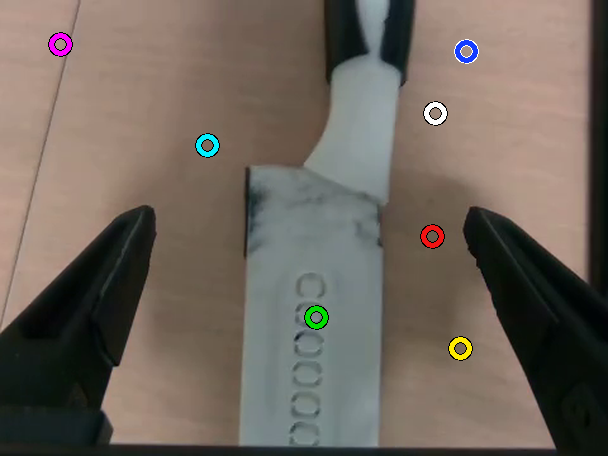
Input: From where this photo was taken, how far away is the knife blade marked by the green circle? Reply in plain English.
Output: From the viewpoint of this photo, the knife blade marked by the green circle is 13.6 cm away.
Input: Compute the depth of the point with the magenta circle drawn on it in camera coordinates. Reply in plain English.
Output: The z-distance from the camera to the point with the magenta circle drawn on it is 16.9 cm.
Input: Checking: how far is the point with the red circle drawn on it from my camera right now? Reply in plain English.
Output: The distance from the camera to the point with the red circle drawn on it is 16.0 cm.
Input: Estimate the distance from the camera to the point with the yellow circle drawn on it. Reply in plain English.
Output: By my estimate, the point with the yellow circle drawn on it is 15.6 cm from the camera.
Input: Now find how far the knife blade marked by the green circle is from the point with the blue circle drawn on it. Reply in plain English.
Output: As the crow flies, the point with the blue circle drawn on it to the knife blade marked by the green circle is 13.3 cm.
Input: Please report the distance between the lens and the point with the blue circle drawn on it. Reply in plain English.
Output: From the lens, the point with the blue circle drawn on it is about 18.1 cm away.
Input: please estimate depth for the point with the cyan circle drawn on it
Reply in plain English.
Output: Relative to the camera, the point with the cyan circle drawn on it sits at a depth of 16.9 cm.
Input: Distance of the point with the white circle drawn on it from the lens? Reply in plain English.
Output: By my estimate, the point with the white circle drawn on it is 17.3 cm from the camera.
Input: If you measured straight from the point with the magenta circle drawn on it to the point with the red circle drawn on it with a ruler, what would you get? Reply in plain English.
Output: From the point with the magenta circle drawn on it to the point with the red circle drawn on it it is 17.5 cm.
